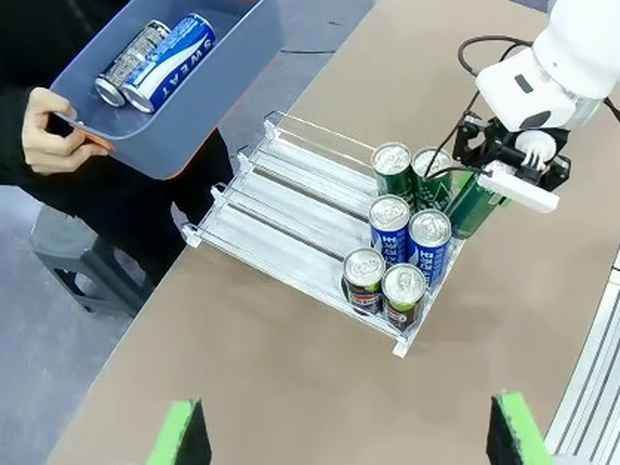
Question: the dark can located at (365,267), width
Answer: 1.8 in.

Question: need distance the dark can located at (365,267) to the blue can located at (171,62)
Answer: 13.6 in.

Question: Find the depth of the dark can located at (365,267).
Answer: 25.1 in.

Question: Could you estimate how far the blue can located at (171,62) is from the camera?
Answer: 23.7 in.

